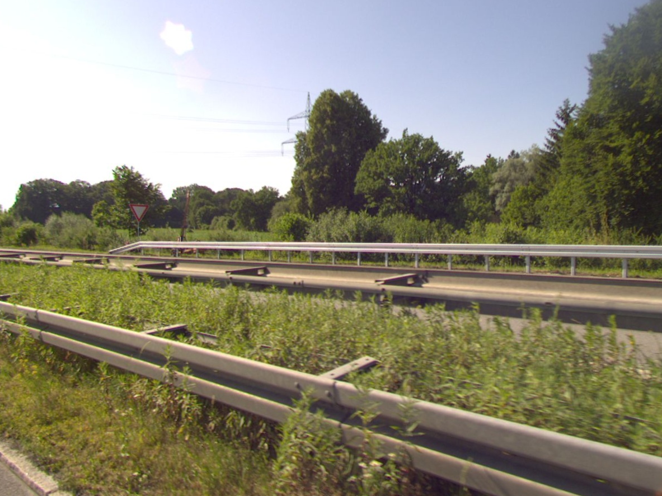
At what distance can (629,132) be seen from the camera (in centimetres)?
3589

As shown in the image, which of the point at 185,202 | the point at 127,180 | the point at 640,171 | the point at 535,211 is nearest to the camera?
the point at 185,202

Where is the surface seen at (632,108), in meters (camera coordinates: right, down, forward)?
(20.21, -9.10, 35.63)

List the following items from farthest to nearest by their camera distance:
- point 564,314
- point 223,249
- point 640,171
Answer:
point 640,171 > point 223,249 > point 564,314

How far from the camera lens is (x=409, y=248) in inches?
726

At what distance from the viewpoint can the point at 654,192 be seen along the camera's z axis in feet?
116

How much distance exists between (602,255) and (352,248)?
892 centimetres

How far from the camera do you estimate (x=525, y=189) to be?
56.4m

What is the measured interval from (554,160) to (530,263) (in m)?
42.3

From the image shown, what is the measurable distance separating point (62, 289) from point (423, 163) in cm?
6933

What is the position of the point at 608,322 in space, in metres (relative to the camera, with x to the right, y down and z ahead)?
(1.76, 0.46, 3.43)

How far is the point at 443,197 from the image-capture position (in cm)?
7302

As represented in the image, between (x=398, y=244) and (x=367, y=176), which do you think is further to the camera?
(x=367, y=176)

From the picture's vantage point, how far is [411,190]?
78.2m

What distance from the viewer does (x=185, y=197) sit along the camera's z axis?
32.0 m

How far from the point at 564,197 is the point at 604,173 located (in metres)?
11.2

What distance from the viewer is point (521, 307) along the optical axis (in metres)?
3.48

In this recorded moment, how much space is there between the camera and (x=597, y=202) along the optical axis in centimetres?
4014

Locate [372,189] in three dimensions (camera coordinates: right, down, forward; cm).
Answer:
(582, -786, 7566)

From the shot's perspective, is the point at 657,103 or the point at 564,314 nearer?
the point at 564,314

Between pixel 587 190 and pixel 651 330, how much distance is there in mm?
40283

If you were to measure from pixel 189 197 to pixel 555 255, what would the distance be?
22581mm
